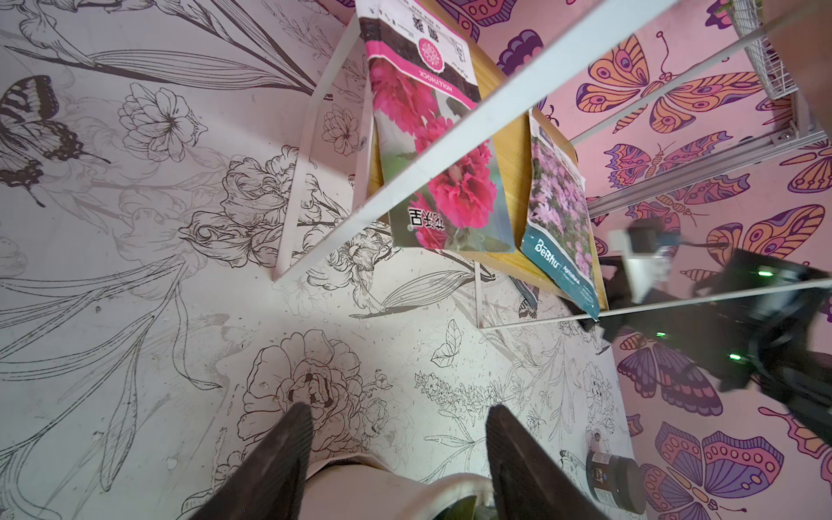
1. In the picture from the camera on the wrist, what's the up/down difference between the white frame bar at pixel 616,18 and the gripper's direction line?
102 millimetres up.
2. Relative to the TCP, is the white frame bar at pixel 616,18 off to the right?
Yes.
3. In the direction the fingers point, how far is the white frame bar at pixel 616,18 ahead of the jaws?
15 millimetres.
